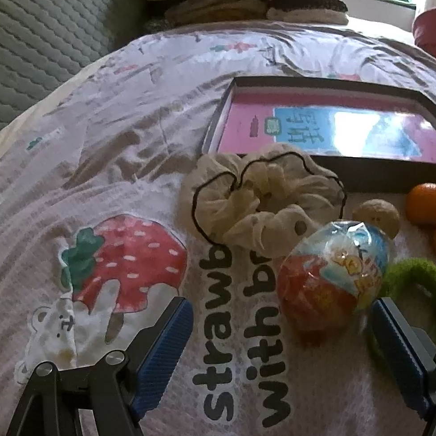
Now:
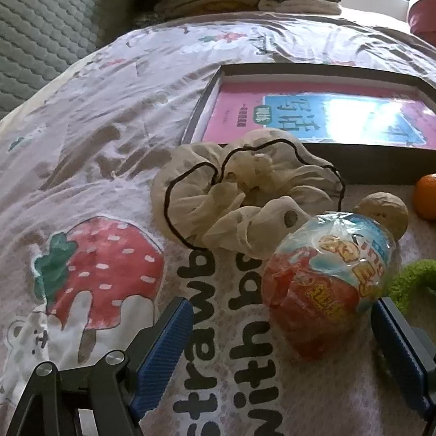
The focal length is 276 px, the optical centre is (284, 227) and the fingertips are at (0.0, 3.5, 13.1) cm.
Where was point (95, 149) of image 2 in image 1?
[115, 152]
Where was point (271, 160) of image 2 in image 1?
[283, 170]
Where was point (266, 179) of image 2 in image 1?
[278, 186]
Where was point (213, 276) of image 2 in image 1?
[230, 268]
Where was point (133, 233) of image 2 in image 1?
[158, 229]
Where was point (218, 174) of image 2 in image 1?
[237, 182]
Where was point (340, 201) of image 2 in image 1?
[341, 208]
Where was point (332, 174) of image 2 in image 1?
[336, 184]
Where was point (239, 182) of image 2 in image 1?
[255, 189]
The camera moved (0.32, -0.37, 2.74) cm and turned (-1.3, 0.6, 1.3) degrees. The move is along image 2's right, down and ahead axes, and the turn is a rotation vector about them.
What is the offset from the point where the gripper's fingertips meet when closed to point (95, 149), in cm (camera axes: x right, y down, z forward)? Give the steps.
In image 1: (115, 152)
Lens distortion: too large to triangulate
Depth by eye ≈ 23.9 cm
Right of the camera ≈ -20.7 cm
Down from the camera ≈ -8.5 cm
From the fingertips = (right, down, depth) − fingertips = (-20.7, -8.5, 23.9) − (0.0, 3.5, 13.1) = (-20.7, -12.0, 10.8) cm
Between the fingers? no
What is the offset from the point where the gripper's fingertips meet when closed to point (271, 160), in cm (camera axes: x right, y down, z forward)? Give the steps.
In image 1: (283, 170)
Lens distortion: small
Without the rotation = (283, 170) rotated by (1.3, -0.6, -1.3) degrees = (279, 164)
Parallax in x = 279 − 271 = 8 px, too small to triangulate
Depth by eye ≈ 16.2 cm
Right of the camera = (x − centre x) × depth ÷ focal length = (271 − 284) × 16.2 ÷ 276 = -0.8 cm
Down from the camera = (y − centre y) × depth ÷ focal length = (160 − 227) × 16.2 ÷ 276 = -3.9 cm
From the fingertips = (right, down, depth) − fingertips = (-0.8, -3.9, 16.2) − (0.0, 3.5, 13.1) = (-0.8, -7.4, 3.1) cm
Between the fingers? no
